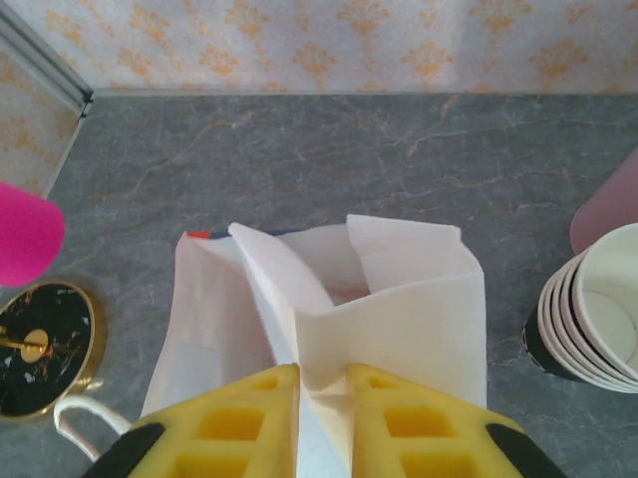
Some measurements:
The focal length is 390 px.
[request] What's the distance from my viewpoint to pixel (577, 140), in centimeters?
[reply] about 42.8 centimeters
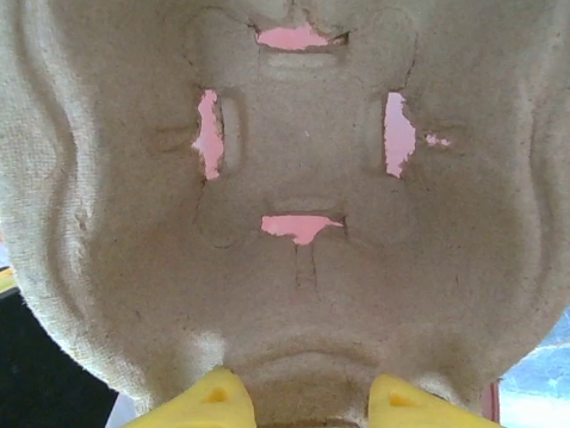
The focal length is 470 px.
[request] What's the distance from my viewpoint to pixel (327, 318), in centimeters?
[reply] about 9.4 centimeters
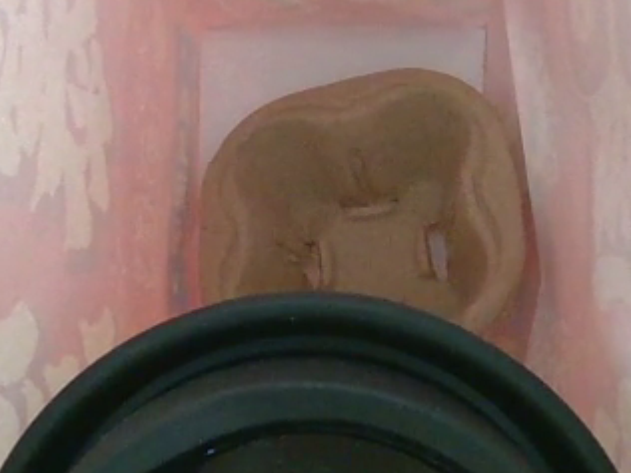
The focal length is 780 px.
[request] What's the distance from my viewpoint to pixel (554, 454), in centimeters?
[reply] about 8.9 centimeters
